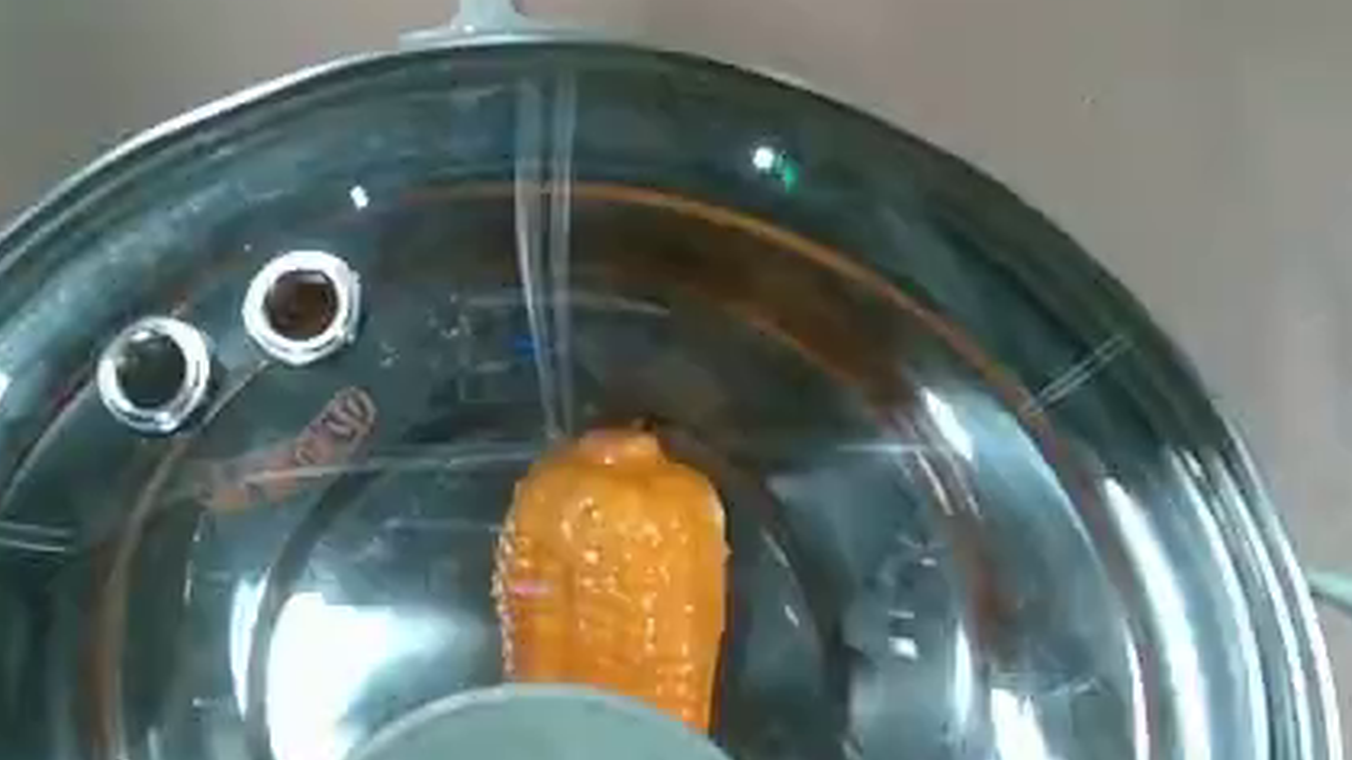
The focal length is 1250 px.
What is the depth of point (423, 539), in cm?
29.0
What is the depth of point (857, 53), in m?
0.312
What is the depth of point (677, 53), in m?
0.200
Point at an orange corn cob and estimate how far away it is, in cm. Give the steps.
Position in the image: (616, 578)
Edge pixels: (493, 559), (727, 584)
Span in pixels = sqrt((727 - 493)^2 + (584 - 559)^2) = 235 px
Physical span ≈ 4.9 cm
Depth = focal length * physical span / span in pixels = 1250 * 4.9 / 235 = 26.1 cm
